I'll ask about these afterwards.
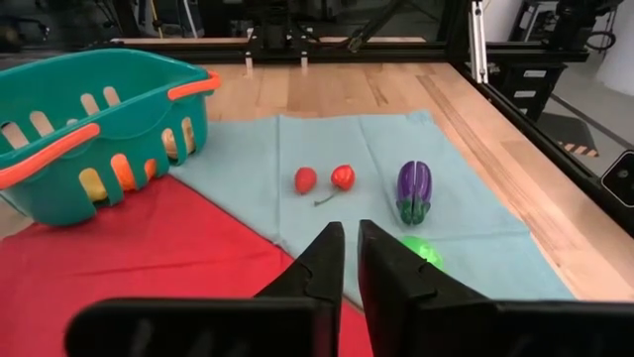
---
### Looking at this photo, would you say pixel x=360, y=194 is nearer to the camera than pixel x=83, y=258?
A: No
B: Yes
A

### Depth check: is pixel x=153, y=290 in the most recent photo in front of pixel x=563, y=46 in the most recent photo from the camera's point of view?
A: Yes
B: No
A

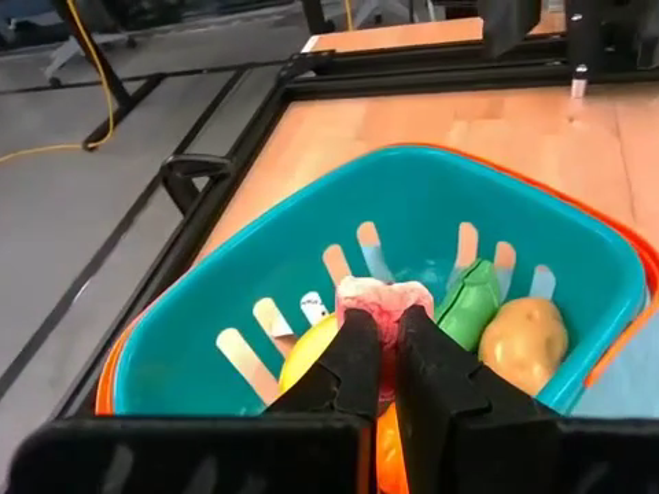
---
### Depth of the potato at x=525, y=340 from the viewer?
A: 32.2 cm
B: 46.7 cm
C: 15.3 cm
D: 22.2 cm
D

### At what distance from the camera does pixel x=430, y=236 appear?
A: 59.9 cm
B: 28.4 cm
B

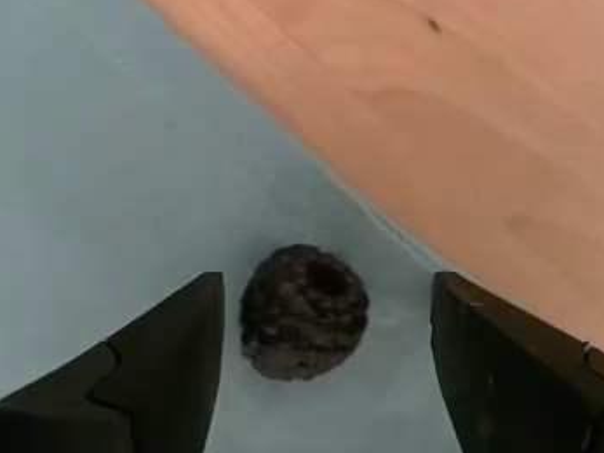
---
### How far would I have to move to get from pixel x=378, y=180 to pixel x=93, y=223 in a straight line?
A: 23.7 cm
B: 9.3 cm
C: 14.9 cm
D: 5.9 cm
D

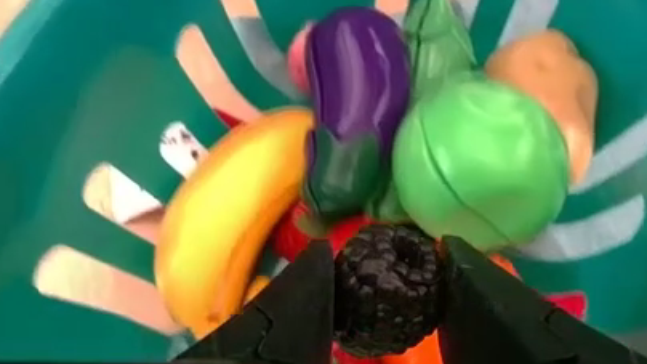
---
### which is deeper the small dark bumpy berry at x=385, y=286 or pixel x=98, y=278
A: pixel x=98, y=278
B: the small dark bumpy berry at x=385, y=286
A

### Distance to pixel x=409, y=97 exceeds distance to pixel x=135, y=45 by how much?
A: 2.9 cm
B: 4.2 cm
A

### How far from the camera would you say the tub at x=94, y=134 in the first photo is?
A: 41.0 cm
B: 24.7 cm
B

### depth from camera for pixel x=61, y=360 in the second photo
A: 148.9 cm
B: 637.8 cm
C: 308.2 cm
A

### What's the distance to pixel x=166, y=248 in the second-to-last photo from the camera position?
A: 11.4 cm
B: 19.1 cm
A

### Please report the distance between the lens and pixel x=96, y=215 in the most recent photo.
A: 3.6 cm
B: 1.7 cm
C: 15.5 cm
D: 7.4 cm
C

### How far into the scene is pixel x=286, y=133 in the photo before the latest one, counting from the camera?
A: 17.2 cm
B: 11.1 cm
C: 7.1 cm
B

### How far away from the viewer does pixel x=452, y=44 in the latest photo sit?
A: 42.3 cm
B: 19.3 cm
B

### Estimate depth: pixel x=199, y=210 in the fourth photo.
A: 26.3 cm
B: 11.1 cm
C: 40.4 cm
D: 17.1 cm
D

